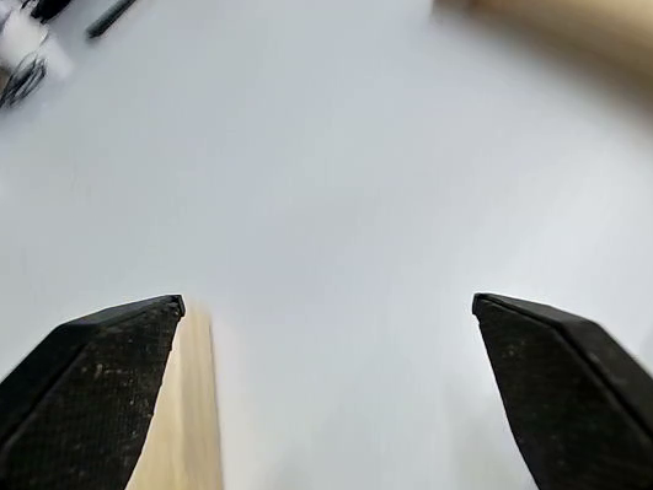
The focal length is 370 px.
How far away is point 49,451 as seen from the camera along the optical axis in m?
0.052

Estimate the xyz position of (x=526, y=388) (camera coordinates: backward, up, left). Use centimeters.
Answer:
(-7.5, -2.9, -4.1)

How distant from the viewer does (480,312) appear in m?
0.094

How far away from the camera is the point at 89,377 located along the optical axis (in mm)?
60

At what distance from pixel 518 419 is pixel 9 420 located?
3.58 inches

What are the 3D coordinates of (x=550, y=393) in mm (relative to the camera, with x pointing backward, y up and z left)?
(-67, -27, -41)

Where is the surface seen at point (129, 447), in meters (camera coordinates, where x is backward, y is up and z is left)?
(-0.071, -0.041, 0.040)

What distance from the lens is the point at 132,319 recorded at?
0.245 feet

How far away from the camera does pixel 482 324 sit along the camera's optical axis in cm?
9.3

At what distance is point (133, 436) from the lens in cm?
7.2

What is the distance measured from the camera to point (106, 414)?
0.065 m

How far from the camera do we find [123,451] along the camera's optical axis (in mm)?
69

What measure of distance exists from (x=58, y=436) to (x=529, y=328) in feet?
0.279

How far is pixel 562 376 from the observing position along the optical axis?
2.51 inches
